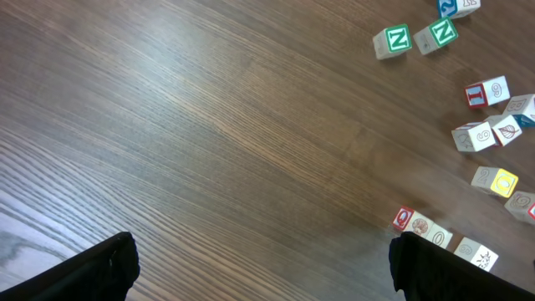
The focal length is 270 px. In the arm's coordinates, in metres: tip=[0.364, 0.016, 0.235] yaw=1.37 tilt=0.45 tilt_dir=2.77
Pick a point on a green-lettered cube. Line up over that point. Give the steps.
Green-lettered cube: at (393, 43)
Spot straight below the gripper: (250, 175)
Gap right in the picture ≈ 0.168 m
Gap up in the picture ≈ 0.160 m
Picture right, in the arm's axes = (cos(yaw), sin(yaw)) = (cos(1.37), sin(1.37)) = (0.199, 0.980)
Picture up, in the arm's axes = (-sin(yaw), cos(yaw)) = (-0.980, 0.199)
Move = gap right × picture right + gap up × picture up = 0.168 × (0.199, 0.980) + 0.160 × (-0.980, 0.199) = (-0.123, 0.196) m
Goal = tip + move = (0.364, 0.016) + (-0.123, 0.196) = (0.241, 0.212) m
Distance to move = √((-0.123)² + 0.196²) = 0.231 m
Lined up before the move (within 0.02 m)? 0.231 ≥ 0.02, so no
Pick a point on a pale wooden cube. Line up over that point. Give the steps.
Pale wooden cube: at (471, 251)
Spot straight below the gripper: (250, 175)
Gap right in the picture ≈ 0.273 m
Gap up in the picture ≈ -0.092 m
Picture right, in the arm's axes = (cos(yaw), sin(yaw)) = (cos(1.37), sin(1.37)) = (0.199, 0.980)
Picture up, in the arm's axes = (-sin(yaw), cos(yaw)) = (-0.980, 0.199)
Move = gap right × picture right + gap up × picture up = 0.273 × (0.199, 0.980) + (-0.092) × (-0.980, 0.199) = (0.144, 0.249) m
Goal = tip + move = (0.364, 0.016) + (0.144, 0.249) = (0.508, 0.265) m
Distance to move = √(0.144² + 0.249²) = 0.288 m
Lined up before the move (within 0.02 m)? 0.288 ≥ 0.02, so no
